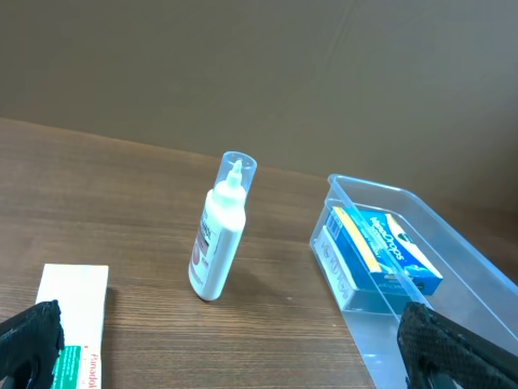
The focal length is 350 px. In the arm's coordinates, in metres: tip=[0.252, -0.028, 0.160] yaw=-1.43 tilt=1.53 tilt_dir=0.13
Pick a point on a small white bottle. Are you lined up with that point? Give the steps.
Small white bottle: pixel (223, 217)
Spot straight below the gripper: below the image
Error right in the image ~ 0.015 m
Error up in the image ~ 0.177 m
Image right, in the arm's axes = (cos(yaw), sin(yaw)) = (cos(-1.43), sin(-1.43)) = (0.140, -0.990)
Image up, in the arm's axes = (-sin(yaw), cos(yaw)) = (0.990, 0.140)
Move = error right * image right + error up * image up = 0.015 * (0.140, -0.990) + 0.177 * (0.990, 0.140) = (0.177, 0.010) m
New position = tip + move = (0.252, -0.028) + (0.177, 0.010) = (0.429, -0.018) m
Length of the move = sqrt(0.177**2 + 0.010**2) = 0.177 m
Lined up (within 0.02 m)? 0.177 >= 0.02, so no
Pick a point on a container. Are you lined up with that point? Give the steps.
Container: pixel (477, 297)
Spot straight below the gripper: below the image
Error right in the image ~ 0.286 m
Error up in the image ~ 0.188 m
Image right, in the arm's axes = (cos(yaw), sin(yaw)) = (cos(-1.43), sin(-1.43)) = (0.140, -0.990)
Image up, in the arm's axes = (-sin(yaw), cos(yaw)) = (0.990, 0.140)
Move = error right * image right + error up * image up = 0.286 * (0.140, -0.990) + 0.188 * (0.990, 0.140) = (0.226, -0.257) m
New position = tip + move = (0.252, -0.028) + (0.226, -0.257) = (0.478, -0.285) m
Length of the move = sqrt(0.226**2 + (-0.257)**2) = 0.342 m
Lined up (within 0.02 m)? 0.342 >= 0.02, so no
